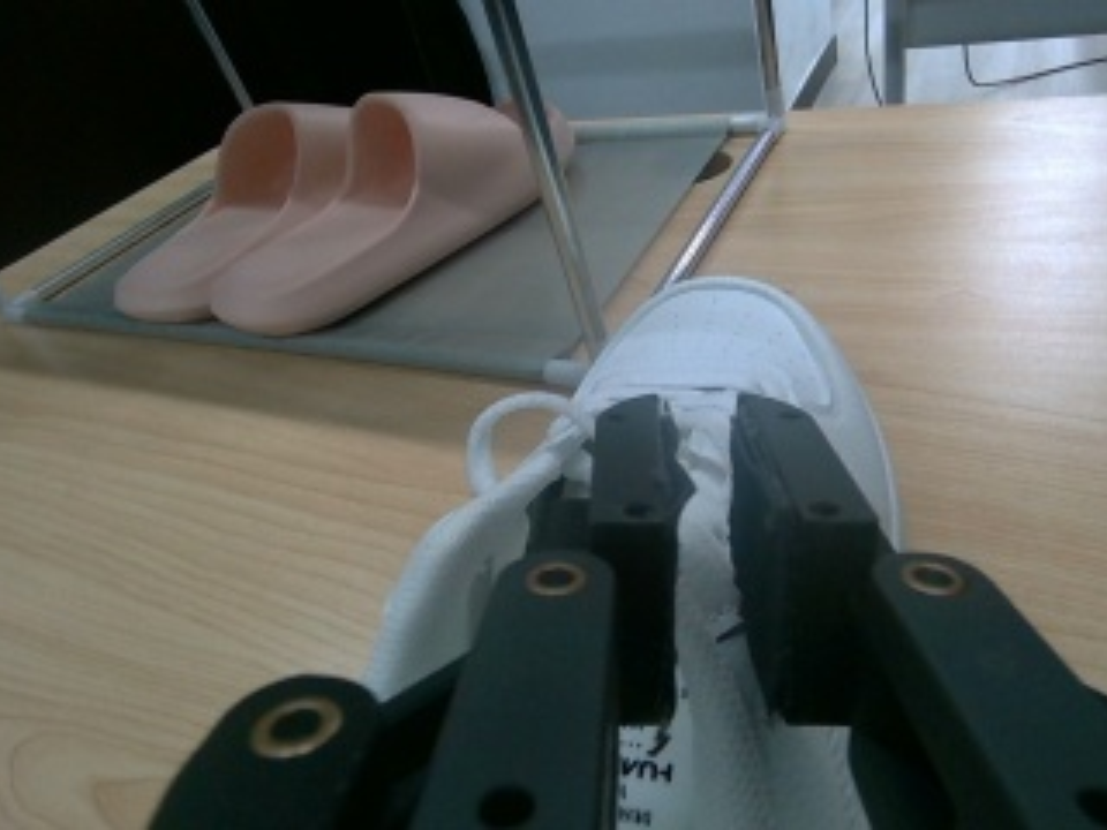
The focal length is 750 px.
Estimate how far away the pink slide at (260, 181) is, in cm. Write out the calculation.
Actual span ~ 17.8 cm
Endpoints: (128, 313), (334, 108)
Span in pixels = sqrt((334 - 128)**2 + (313 - 108)**2) = 291 px
Depth = focal length * actual span / span in pixels = 750 * 17.8 / 291 = 45.9 cm
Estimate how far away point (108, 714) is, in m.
0.249
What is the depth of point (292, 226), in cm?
46.3
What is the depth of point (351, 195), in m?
0.457
